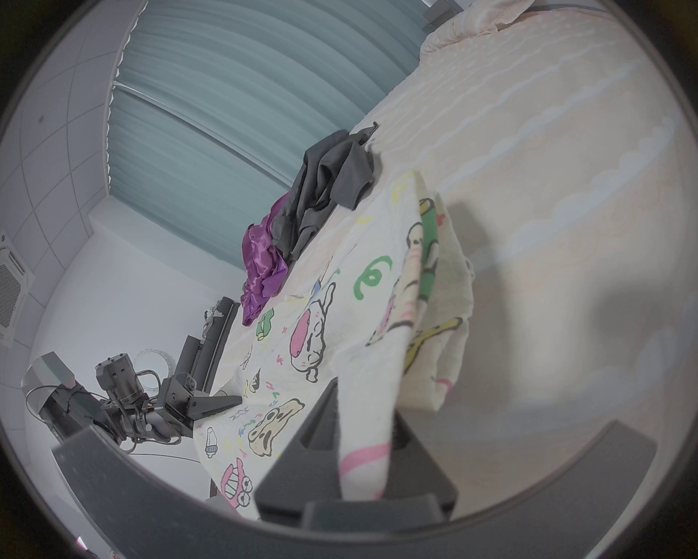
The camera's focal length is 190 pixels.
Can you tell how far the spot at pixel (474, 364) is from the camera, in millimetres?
66 mm
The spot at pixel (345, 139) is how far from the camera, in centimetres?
29.8 cm
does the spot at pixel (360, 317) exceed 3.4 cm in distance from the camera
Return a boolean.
true
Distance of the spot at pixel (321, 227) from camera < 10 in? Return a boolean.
false
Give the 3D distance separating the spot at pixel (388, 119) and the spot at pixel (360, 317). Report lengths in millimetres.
526 mm
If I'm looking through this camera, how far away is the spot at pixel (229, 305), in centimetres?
220.6 cm
